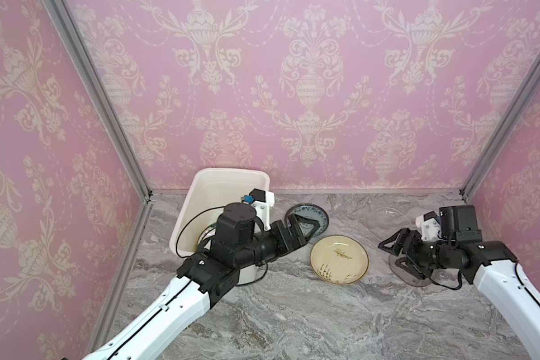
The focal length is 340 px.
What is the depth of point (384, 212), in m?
1.147
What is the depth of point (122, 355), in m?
0.432
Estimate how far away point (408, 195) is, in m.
1.236
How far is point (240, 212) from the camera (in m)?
0.571
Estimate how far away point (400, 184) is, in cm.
126.1
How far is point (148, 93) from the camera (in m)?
0.978
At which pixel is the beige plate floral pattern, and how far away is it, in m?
(339, 259), 1.045 m
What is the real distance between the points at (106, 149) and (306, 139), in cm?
62.2
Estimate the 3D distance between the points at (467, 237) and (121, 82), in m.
0.971
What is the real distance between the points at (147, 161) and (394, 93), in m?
0.842
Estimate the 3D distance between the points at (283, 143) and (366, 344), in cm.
66.3
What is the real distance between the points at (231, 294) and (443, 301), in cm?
60.9
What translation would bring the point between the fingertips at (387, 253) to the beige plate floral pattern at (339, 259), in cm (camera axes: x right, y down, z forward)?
-8.6, 3.7, 21.5
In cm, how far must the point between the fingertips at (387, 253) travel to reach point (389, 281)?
20.5
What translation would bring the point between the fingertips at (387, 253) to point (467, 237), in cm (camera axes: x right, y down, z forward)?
9.6, -4.8, -19.2
